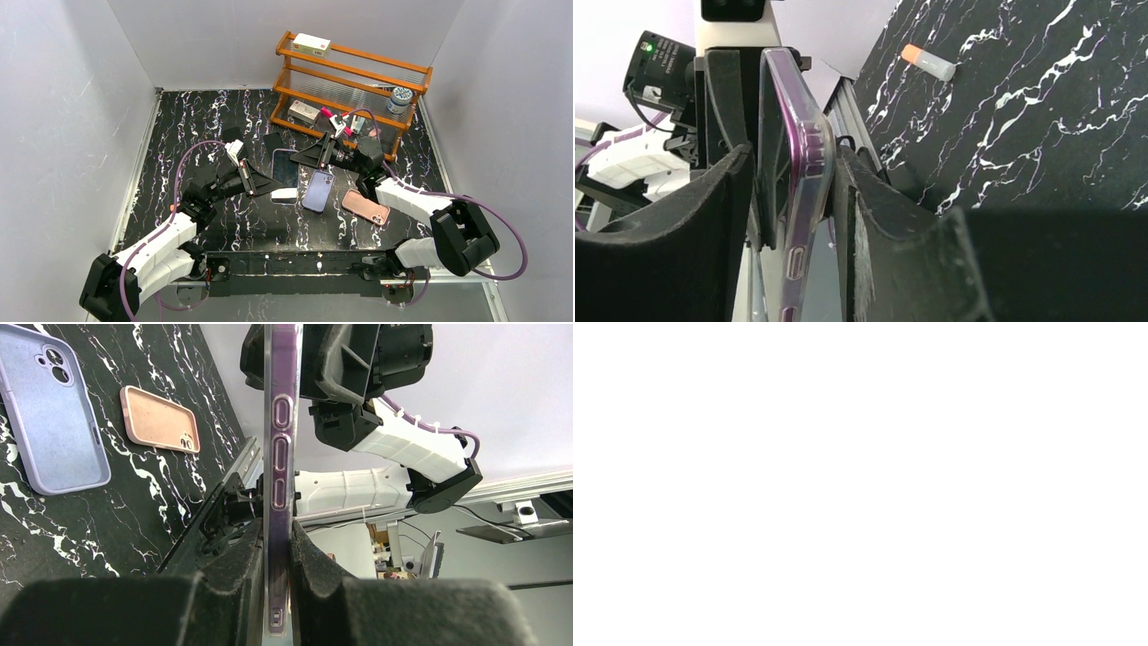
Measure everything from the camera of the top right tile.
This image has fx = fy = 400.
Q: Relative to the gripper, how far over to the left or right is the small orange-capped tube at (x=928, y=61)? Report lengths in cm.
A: Looks like 16.4 cm right.
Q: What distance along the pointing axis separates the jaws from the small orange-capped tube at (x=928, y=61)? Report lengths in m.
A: 0.295 m from the fingertips.
